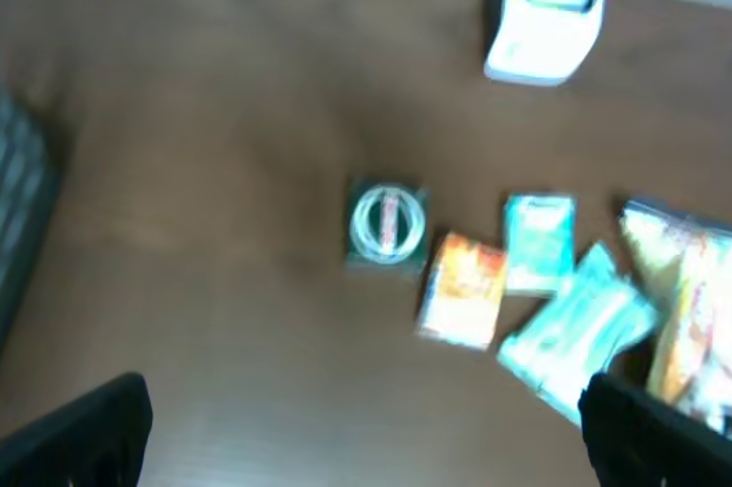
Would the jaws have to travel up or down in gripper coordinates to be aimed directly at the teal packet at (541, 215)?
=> Down
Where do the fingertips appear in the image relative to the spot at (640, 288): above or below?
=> Below
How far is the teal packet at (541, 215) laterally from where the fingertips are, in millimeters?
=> Right by 145 mm
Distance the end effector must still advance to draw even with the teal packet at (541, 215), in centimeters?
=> 26.2 cm
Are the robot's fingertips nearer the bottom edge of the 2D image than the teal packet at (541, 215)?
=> Yes
